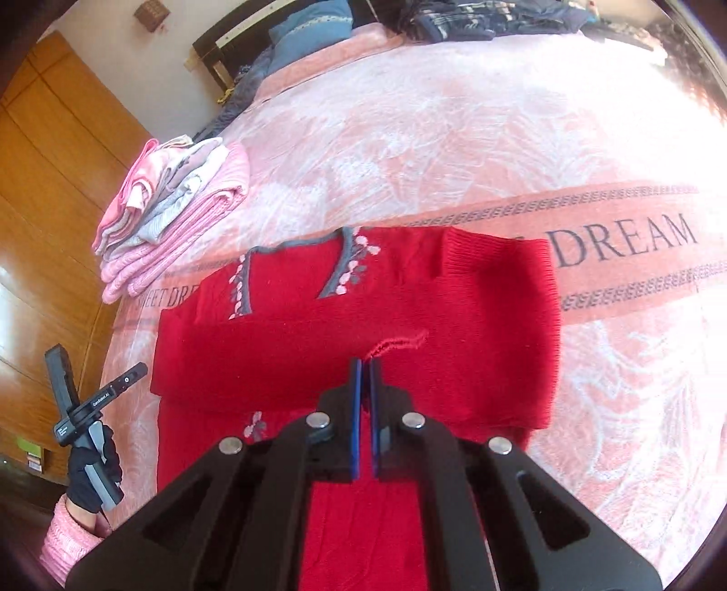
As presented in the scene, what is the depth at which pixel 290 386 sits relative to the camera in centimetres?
22.0

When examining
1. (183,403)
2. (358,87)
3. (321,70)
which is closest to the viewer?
(183,403)

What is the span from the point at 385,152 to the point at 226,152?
38.7 cm

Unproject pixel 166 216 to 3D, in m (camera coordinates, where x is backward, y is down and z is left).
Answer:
(-0.403, -0.152, 0.367)

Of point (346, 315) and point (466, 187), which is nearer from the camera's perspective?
point (346, 315)

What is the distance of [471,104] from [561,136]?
0.16m

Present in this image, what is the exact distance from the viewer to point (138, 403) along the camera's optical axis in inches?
13.81

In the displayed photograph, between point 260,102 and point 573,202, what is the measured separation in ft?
3.96

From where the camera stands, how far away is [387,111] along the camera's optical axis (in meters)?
0.43

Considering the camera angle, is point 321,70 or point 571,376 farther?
point 321,70

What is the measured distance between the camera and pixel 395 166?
336 mm

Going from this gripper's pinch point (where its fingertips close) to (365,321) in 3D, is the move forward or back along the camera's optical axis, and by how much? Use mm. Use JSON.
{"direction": "forward", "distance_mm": 100}

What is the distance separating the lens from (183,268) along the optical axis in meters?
0.46

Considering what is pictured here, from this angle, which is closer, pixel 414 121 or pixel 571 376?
pixel 571 376

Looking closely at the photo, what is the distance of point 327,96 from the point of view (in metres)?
0.59

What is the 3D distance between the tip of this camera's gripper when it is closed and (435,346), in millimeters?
84

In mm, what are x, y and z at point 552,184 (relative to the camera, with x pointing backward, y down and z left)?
(-227, -120, -198)

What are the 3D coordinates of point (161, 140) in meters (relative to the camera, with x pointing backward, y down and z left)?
(-1.503, -1.256, 1.625)

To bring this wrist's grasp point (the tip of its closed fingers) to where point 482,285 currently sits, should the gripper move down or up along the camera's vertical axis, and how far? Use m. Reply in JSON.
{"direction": "up", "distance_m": 0.046}

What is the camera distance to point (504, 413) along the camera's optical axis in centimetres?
15.2

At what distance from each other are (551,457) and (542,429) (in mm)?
22

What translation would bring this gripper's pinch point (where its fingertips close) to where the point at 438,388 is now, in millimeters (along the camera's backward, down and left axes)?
(-52, 26, -50)

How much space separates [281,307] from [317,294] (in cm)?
4.5

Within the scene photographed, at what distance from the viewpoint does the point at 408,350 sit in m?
0.20

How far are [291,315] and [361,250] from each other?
3.85 inches

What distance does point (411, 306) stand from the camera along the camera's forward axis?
0.730 feet

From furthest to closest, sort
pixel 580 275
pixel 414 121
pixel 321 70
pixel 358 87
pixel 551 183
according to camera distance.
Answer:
pixel 321 70, pixel 358 87, pixel 414 121, pixel 551 183, pixel 580 275
